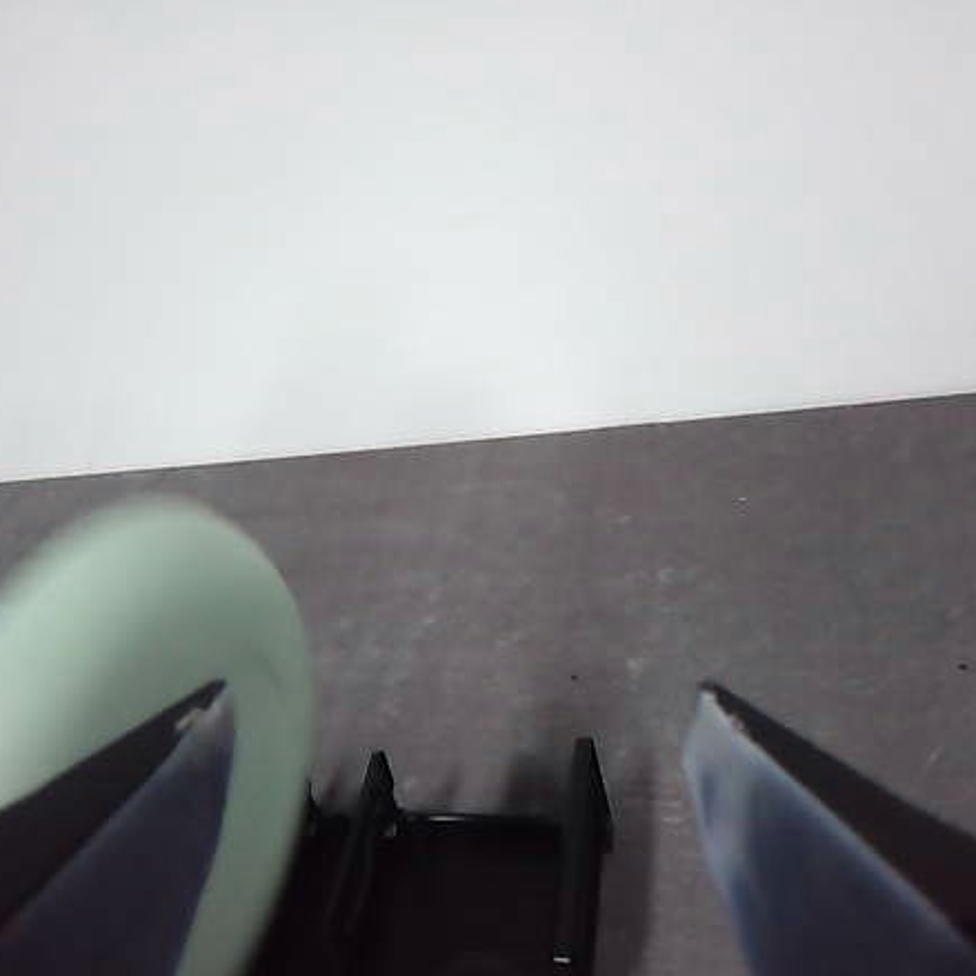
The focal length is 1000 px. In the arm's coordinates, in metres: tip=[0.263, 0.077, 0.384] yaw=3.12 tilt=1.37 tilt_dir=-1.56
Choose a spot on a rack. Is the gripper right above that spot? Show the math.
Rack: pixel (470, 874)
Going straight down, the gripper lands: below the image
Error right in the image ≈ -0.057 m
Error up in the image ≈ 0.248 m
Image right, in the arm's axes = (cos(yaw), sin(yaw)) = (cos(3.12), sin(3.12)) = (-1.000, 0.022)
Image up, in the arm's axes = (-sin(yaw), cos(yaw)) = (-0.022, -1.000)
Move = error right × image right + error up × image up = -0.057 × (-1.000, 0.022) + 0.248 × (-0.022, -1.000) = (0.052, -0.249) m
Target = tip + move = (0.263, 0.077) + (0.052, -0.249) = (0.315, -0.172) m
Length of the move = √(0.052² + (-0.249)²) = 0.254 m
Lined up (within 0.02 m)? 0.254 ≥ 0.02, so no
